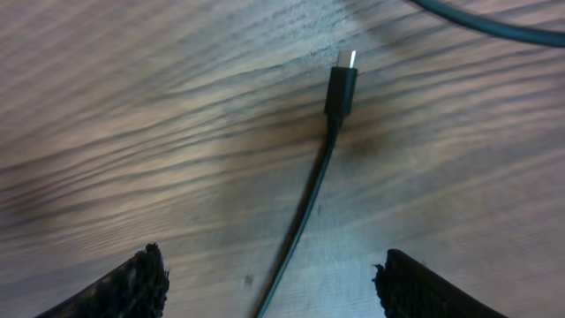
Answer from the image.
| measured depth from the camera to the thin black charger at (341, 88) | 5.1 inches |
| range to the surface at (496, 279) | 5.7 inches |
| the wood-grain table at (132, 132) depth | 5.8 inches |
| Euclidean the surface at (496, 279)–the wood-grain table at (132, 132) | 7.9 inches |
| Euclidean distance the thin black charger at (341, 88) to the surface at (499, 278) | 5.0 inches |
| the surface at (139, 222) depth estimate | 6.3 inches |
